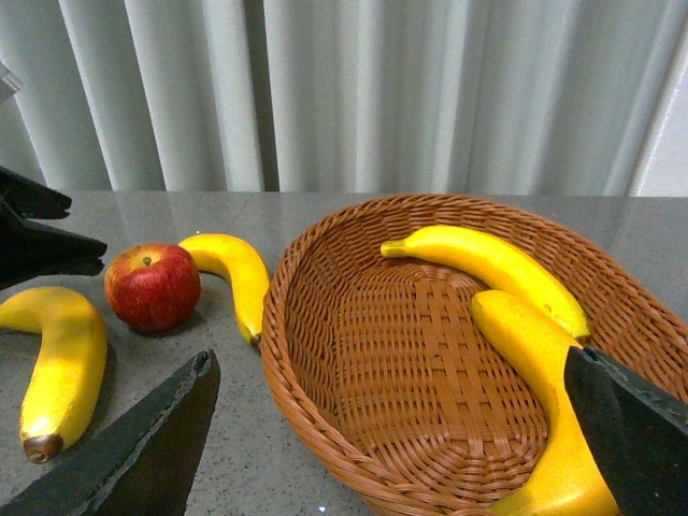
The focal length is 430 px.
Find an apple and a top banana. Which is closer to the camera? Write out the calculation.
Apple: at (152, 278), depth ~ 33.0 cm
Top banana: at (474, 252), depth ~ 38.7 cm
Comparison: 33.0 < 38.7
Closer to the camera: apple
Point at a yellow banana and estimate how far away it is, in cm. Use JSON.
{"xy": [60, 398], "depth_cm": 25.4}
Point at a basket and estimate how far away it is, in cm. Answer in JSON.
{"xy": [383, 375], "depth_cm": 29.9}
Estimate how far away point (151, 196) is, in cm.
62.9
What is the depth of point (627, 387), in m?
0.081
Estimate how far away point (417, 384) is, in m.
0.292
